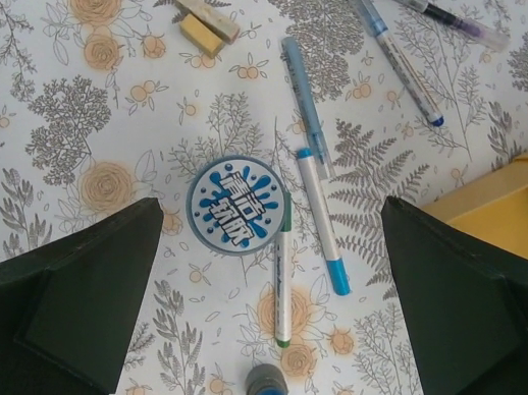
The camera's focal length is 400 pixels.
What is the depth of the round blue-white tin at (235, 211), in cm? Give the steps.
Actual size: about 6.2 cm
Edges: (235, 156), (235, 255)
Size in pixels = 255 - 156 = 99 px
Depth = focal length * actual size / size in pixels = 400 * 6.2 / 99 = 25.1 cm
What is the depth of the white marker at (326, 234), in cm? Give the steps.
Actual size: about 12.2 cm
Edges: (302, 148), (343, 295)
Size in pixels = sqrt((343 - 302)^2 + (295 - 148)^2) = 153 px
Depth = focal length * actual size / size in pixels = 400 * 12.2 / 153 = 31.9 cm
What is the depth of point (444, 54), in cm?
34.9
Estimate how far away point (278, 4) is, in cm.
33.1
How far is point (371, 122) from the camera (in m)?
0.339
